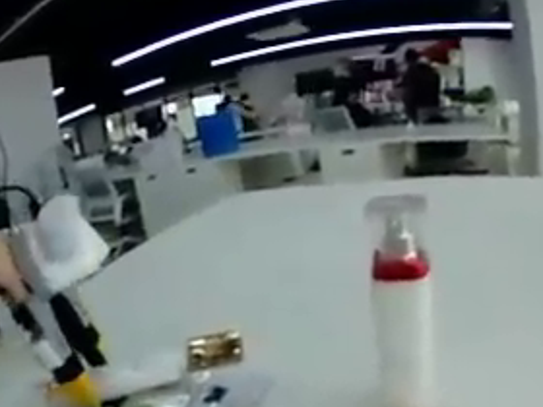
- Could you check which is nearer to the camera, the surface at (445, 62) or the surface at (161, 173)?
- The surface at (161, 173)
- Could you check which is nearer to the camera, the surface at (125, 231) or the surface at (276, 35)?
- The surface at (125, 231)
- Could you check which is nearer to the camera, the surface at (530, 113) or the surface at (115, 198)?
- The surface at (530, 113)
